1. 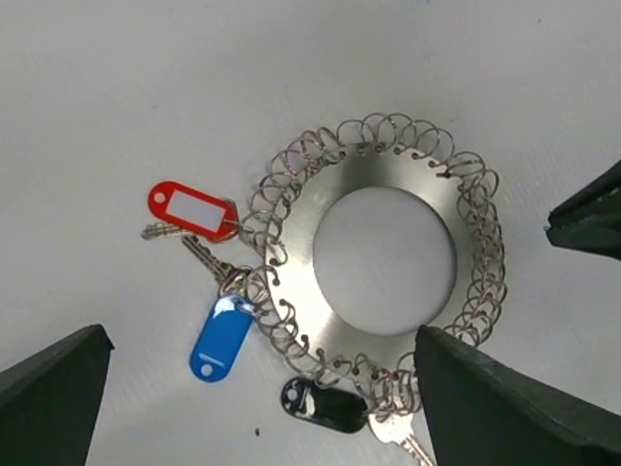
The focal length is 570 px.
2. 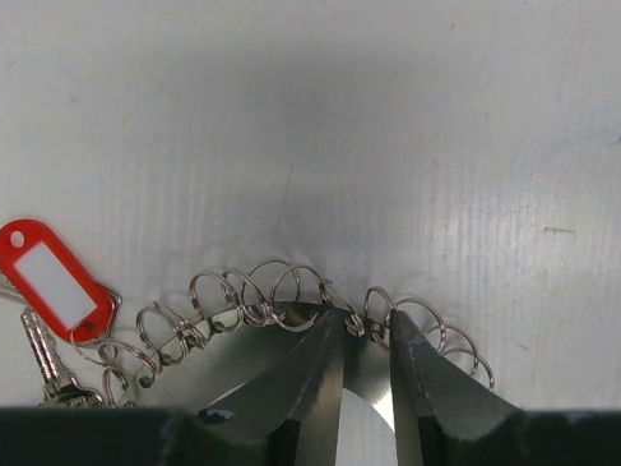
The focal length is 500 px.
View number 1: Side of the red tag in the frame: left.
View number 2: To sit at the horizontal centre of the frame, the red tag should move right.
